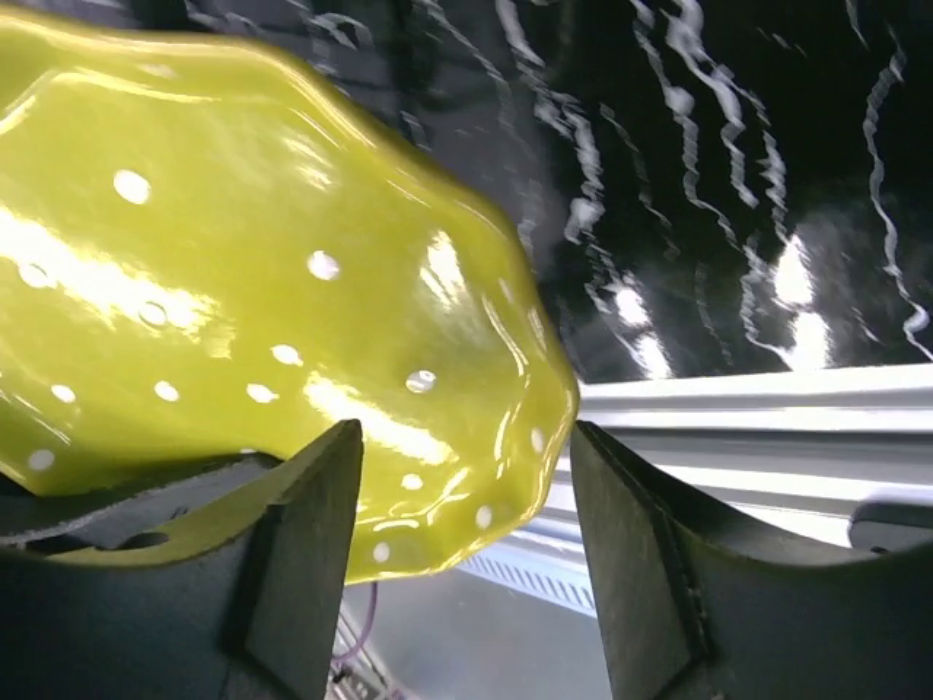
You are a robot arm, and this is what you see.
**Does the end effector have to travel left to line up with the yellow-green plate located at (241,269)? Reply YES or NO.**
YES

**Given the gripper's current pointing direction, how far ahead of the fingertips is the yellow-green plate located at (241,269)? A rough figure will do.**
roughly 0.03 metres

